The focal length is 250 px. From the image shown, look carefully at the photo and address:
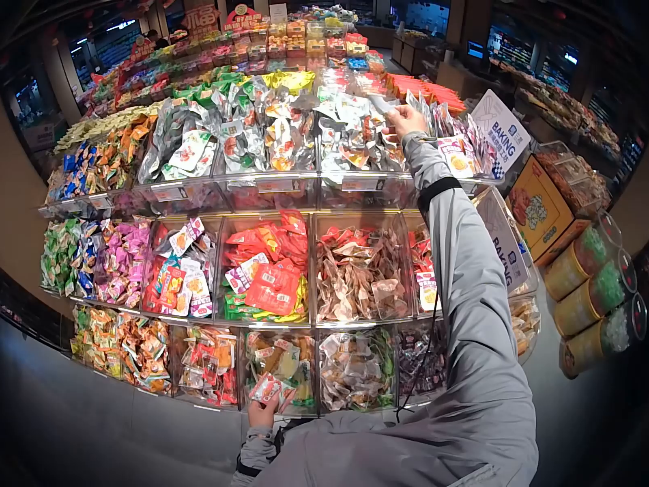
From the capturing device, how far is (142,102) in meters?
2.326

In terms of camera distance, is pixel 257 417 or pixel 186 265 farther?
pixel 186 265

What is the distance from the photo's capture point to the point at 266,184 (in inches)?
20.61

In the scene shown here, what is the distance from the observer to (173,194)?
518 millimetres

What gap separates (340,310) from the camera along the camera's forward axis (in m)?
0.584

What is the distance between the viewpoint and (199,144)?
537 millimetres

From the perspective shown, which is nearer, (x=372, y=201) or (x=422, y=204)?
(x=422, y=204)

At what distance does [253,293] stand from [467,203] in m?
0.511

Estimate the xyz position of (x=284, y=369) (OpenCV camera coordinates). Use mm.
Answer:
(-128, 422, 752)

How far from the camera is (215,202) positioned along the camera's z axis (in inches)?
26.63

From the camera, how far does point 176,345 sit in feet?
2.298

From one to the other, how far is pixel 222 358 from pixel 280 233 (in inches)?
17.98

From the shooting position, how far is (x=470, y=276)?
0.255 metres

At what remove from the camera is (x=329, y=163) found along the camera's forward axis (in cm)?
55.2

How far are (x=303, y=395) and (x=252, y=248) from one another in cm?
53.6

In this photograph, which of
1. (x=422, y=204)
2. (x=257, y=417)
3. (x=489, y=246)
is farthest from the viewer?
(x=257, y=417)

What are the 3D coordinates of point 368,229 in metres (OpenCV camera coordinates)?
(0.129, -0.039, 0.718)

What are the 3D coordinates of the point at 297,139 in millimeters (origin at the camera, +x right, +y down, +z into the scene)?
(-64, -251, 566)

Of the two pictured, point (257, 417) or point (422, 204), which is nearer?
point (422, 204)

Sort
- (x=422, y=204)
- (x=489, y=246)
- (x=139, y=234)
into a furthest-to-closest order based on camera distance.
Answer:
1. (x=139, y=234)
2. (x=422, y=204)
3. (x=489, y=246)

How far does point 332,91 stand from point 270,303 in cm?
59.9

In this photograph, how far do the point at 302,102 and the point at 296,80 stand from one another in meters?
0.198

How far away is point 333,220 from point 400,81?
531 millimetres
